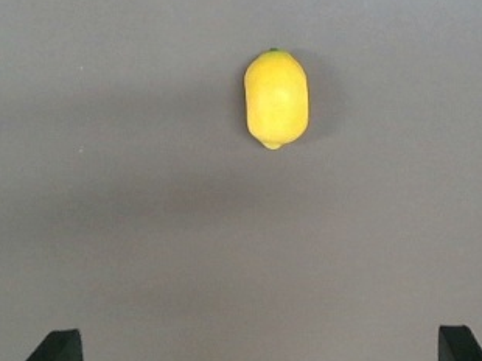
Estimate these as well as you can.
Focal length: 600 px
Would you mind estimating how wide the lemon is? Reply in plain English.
The real width of the lemon is roughly 5.6 centimetres.

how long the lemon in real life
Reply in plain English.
At its longest, the lemon measures roughly 8.8 centimetres.

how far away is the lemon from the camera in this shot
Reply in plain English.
The depth of the lemon is 53.5 centimetres.

